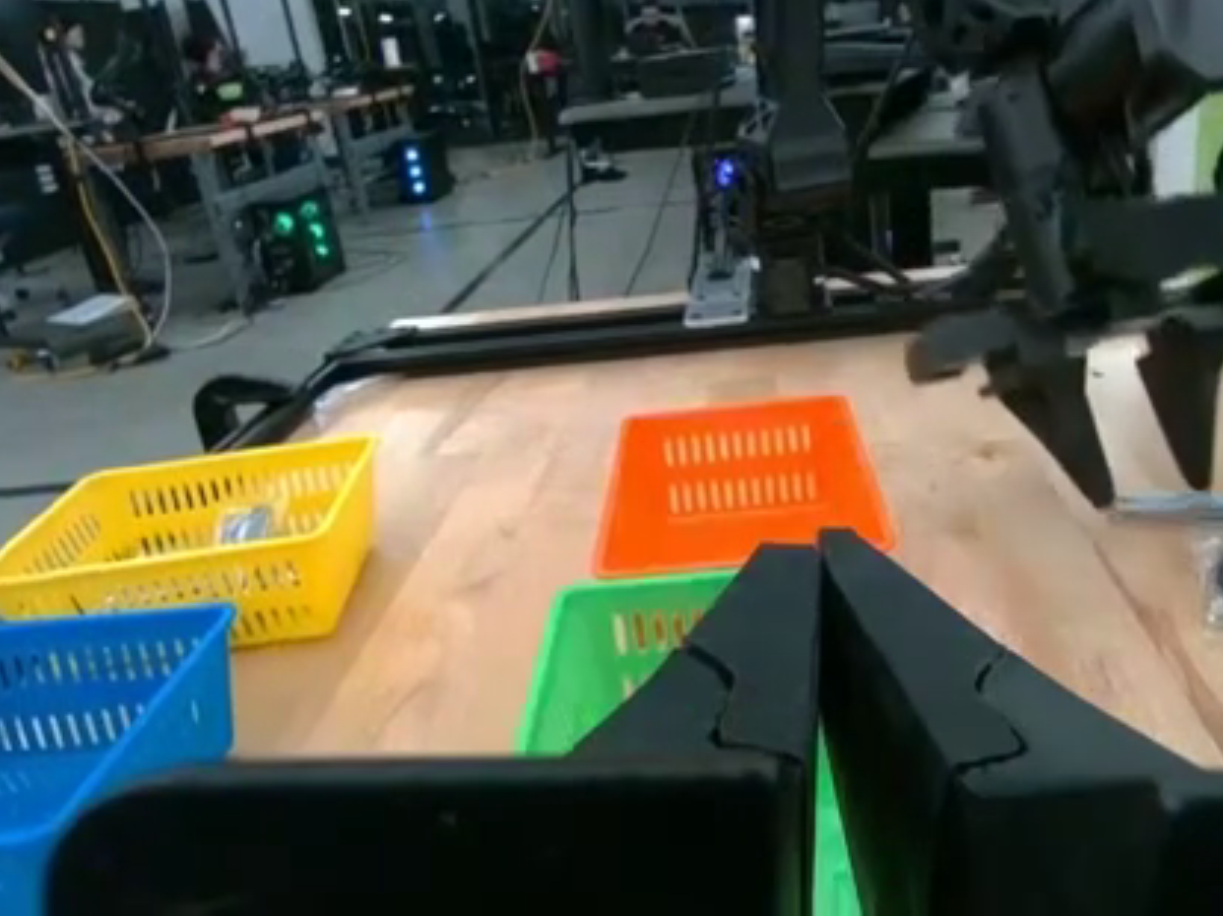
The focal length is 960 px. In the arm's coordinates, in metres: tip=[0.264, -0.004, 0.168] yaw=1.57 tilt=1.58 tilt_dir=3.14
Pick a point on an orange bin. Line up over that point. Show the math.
Orange bin: pixel (737, 477)
Where the gripper would land: below the picture
Gap right in the picture ≈ -0.022 m
Gap up in the picture ≈ 0.350 m
Picture right, in the arm's axes = (cos(yaw), sin(yaw)) = (cos(1.57), sin(1.57)) = (0.001, 1.000)
Picture up, in the arm's axes = (-sin(yaw), cos(yaw)) = (-1.000, 0.001)
Move = gap right · picture right + gap up · picture up = -0.022 · (0.001, 1.000) + 0.350 · (-1.000, 0.001) = (-0.350, -0.022) m
Target = tip + move = (0.264, -0.004) + (-0.350, -0.022) = (-0.086, -0.026) m
Length of the move = √((-0.350)² + (-0.022)²) = 0.351 m
Lined up to begin with (within 0.02 m)? 0.351 ≥ 0.02, so no
